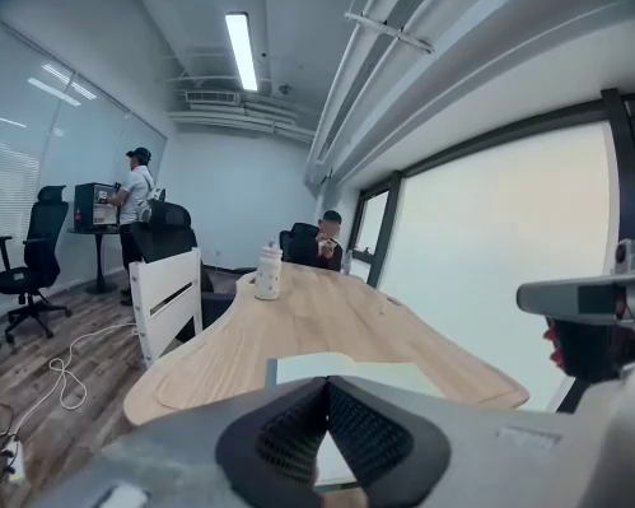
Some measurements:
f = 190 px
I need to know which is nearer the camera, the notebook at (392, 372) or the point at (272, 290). the notebook at (392, 372)
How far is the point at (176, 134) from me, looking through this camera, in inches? roughly 116.5 inches
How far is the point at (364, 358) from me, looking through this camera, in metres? roughly 0.358 metres
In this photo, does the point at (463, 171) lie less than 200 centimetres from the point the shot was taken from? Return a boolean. true
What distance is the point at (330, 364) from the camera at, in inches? roughly 11.9 inches
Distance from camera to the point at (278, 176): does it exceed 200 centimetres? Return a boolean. true
